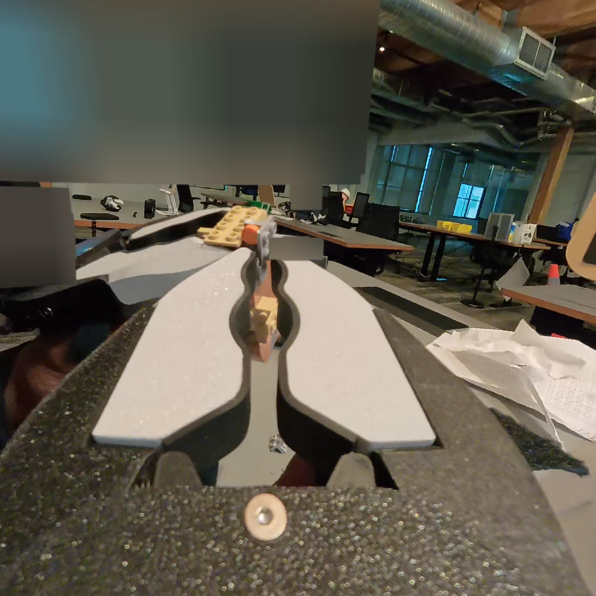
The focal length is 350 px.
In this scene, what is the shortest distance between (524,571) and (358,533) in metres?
0.02

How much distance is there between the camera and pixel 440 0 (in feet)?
10.08

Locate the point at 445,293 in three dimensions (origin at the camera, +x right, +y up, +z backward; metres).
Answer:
(1.806, 0.073, -4.569)

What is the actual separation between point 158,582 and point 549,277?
12.081 feet

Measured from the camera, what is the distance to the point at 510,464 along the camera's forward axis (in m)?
0.07

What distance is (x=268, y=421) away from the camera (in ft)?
1.11

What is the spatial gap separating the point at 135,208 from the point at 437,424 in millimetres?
2667

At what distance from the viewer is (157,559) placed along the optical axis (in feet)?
0.15

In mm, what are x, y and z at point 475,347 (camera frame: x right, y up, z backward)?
(239, -65, -509)

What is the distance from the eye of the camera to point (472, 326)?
2.399ft

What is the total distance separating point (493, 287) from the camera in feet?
17.23

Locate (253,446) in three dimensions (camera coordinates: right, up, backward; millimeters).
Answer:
(-40, -125, -303)

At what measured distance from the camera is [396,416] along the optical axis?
0.235 ft

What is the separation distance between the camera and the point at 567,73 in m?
4.85

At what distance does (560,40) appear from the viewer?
14.241 ft

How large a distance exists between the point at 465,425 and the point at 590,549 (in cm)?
30.7

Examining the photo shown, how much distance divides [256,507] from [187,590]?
0.042 ft

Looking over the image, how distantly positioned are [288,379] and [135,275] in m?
0.10
